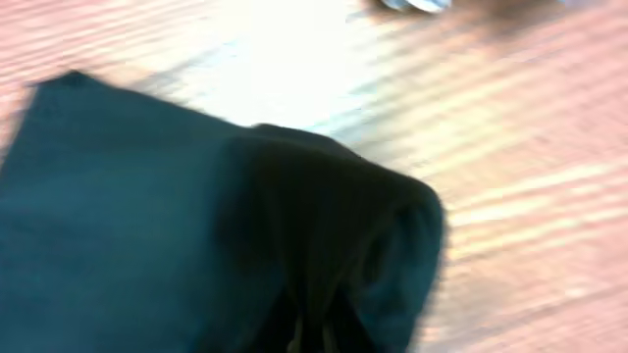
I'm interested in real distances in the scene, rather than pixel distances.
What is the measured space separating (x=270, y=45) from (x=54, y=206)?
14.0 cm

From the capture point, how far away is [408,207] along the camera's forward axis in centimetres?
17.2

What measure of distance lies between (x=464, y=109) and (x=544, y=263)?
10.0cm

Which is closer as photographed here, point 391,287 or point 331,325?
point 331,325

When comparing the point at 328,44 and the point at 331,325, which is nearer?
the point at 331,325

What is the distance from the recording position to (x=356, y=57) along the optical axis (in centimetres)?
16.9

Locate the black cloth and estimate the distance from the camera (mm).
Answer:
[196,196], 167 mm

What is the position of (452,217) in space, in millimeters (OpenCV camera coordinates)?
(79, 23, 177)

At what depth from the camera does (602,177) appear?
180mm

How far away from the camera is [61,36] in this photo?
0.161 metres

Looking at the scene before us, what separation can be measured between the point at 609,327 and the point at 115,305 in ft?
0.924

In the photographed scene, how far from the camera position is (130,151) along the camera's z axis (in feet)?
0.542

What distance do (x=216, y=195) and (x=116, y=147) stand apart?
0.189 feet

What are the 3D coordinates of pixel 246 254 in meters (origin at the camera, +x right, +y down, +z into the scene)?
(-0.034, 0.042, 0.170)

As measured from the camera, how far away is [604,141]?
0.178 meters

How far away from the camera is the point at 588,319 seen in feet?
0.606

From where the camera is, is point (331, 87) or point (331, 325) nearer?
point (331, 325)

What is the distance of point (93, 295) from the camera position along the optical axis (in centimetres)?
16.8
